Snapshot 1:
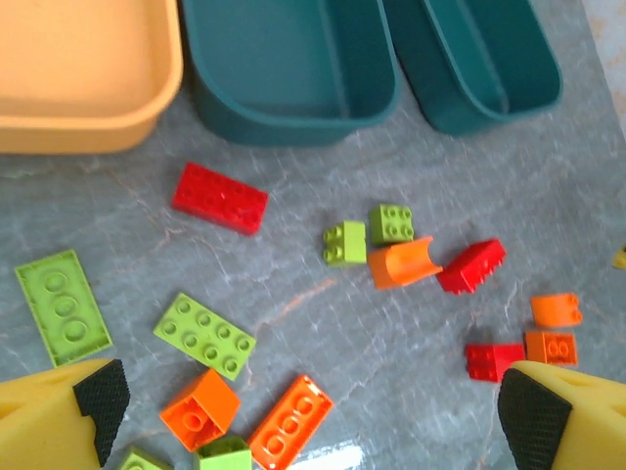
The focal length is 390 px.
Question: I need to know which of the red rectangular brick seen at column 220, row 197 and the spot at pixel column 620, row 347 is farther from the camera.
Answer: The spot at pixel column 620, row 347, by depth.

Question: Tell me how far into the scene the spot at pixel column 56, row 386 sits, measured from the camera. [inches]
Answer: I'd say 2.9 inches.

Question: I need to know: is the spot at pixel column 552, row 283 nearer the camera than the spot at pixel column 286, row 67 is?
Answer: no

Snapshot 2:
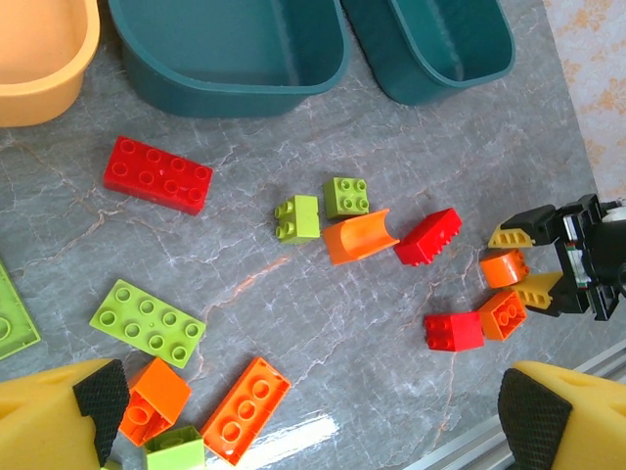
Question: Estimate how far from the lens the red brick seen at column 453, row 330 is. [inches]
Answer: Roughly 13.1 inches.

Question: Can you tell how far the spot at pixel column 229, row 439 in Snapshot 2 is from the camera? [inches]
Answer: Depth: 9.8 inches.

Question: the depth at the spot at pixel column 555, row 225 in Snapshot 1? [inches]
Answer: That's 18.0 inches.

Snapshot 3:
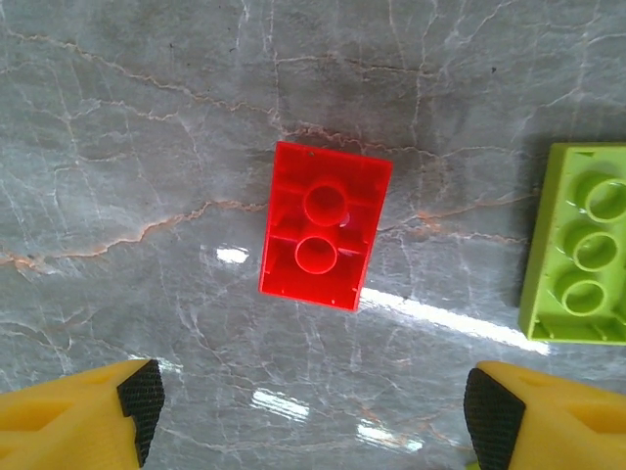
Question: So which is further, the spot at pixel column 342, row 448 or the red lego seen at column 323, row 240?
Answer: The spot at pixel column 342, row 448.

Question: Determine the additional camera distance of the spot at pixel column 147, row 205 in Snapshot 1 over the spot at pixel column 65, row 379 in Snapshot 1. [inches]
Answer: Around 7.7 inches deeper.

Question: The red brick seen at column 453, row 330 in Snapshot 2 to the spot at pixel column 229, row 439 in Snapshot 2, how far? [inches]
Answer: They're about 8.0 inches apart.

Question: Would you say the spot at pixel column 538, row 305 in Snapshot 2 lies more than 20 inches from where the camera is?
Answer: no

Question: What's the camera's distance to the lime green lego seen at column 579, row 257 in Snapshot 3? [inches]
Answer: Depth: 4.7 inches.

